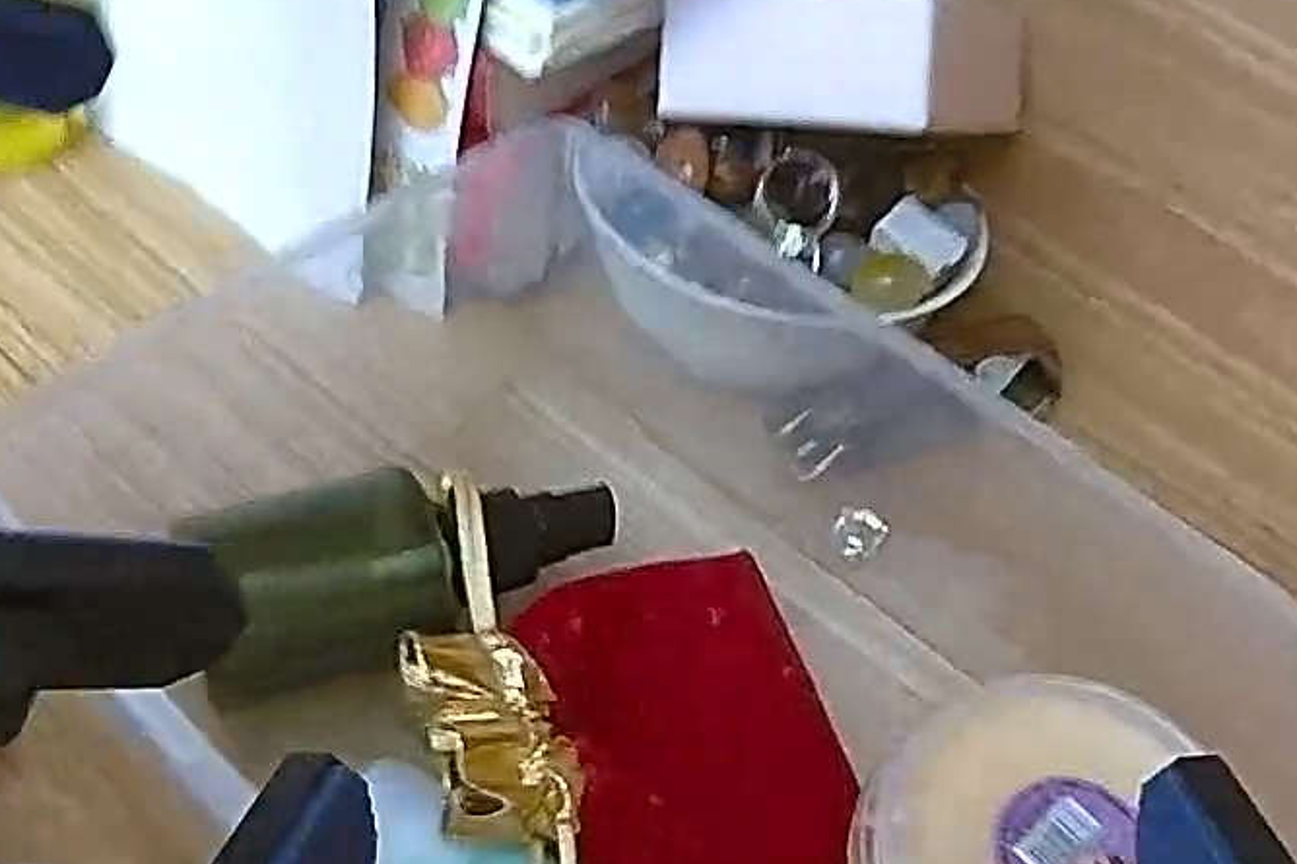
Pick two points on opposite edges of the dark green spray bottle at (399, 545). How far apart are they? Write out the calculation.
True size ≈ 3.4 cm
Opposite edges: (381, 470), (423, 638)
Apparent size = √((423 − 381)² + (638 − 470)²) = 173 px
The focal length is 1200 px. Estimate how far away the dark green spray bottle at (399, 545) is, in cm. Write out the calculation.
Depth = focal length × true size / apparent size = 1200 × 3.4 / 173 = 23.6 cm
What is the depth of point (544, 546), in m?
0.25
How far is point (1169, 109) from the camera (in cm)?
29.6
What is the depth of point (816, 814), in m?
0.23
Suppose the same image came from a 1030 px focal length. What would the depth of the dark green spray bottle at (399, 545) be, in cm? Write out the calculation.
Depth = focal length × true size / apparent size = 1030 × 3.4 / 173 = 20.2 cm
